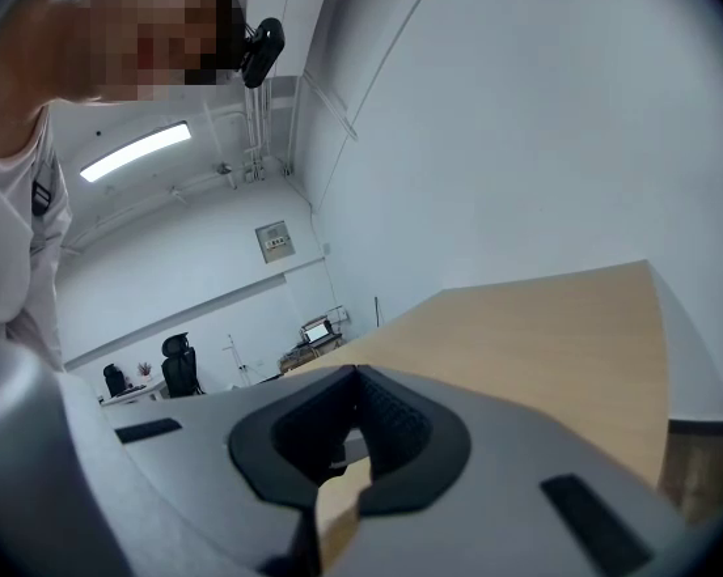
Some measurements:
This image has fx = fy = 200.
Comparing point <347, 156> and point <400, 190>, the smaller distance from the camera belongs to point <400, 190>.
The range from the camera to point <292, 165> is 2.5 metres.
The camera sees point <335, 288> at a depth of 2.9 metres.
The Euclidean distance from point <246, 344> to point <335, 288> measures 1.5 metres.
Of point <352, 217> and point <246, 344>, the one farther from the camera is point <246, 344>.
